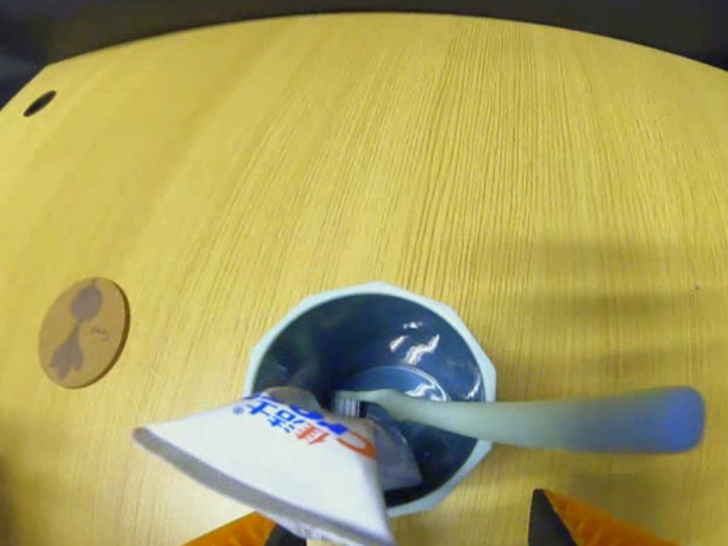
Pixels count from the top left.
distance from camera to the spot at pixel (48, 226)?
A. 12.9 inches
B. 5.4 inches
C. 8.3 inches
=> A
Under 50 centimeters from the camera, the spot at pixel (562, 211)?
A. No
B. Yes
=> B
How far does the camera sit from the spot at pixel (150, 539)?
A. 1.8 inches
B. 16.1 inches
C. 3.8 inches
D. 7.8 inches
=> D
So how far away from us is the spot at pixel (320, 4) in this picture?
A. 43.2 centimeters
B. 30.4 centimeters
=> A
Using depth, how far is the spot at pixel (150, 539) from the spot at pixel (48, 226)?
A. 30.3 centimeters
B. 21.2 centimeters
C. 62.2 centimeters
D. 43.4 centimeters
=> A
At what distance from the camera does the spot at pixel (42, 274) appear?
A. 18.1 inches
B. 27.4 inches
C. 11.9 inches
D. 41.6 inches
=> C
